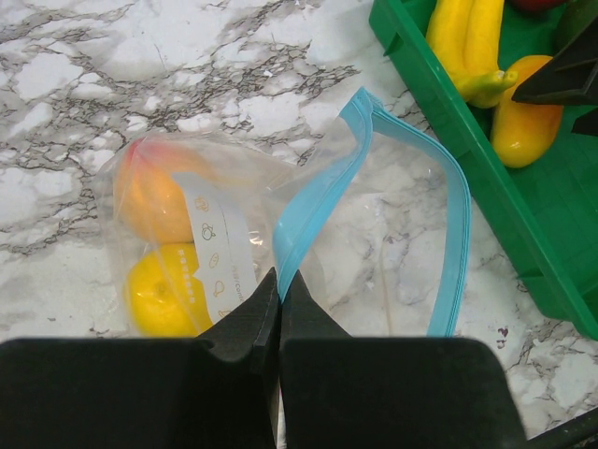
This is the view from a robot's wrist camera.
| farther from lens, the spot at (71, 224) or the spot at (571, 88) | spot at (71, 224) |
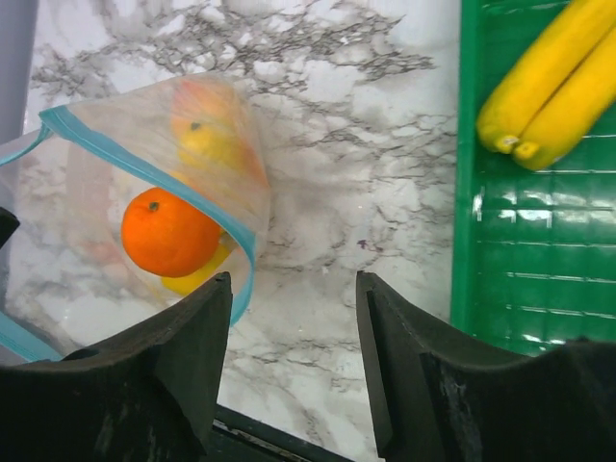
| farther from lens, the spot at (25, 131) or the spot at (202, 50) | spot at (25, 131) |
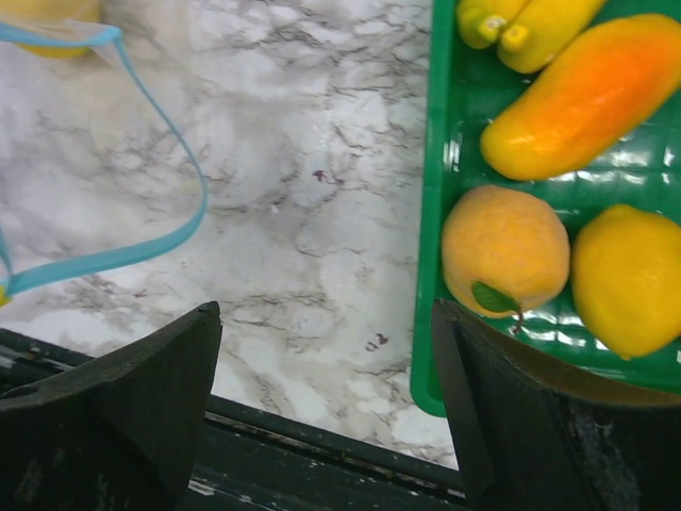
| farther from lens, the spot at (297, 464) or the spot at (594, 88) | spot at (297, 464) |
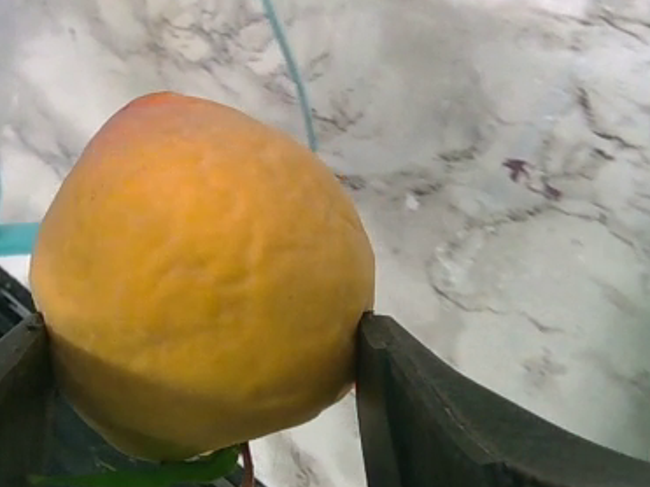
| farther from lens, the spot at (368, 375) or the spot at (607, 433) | spot at (607, 433) |
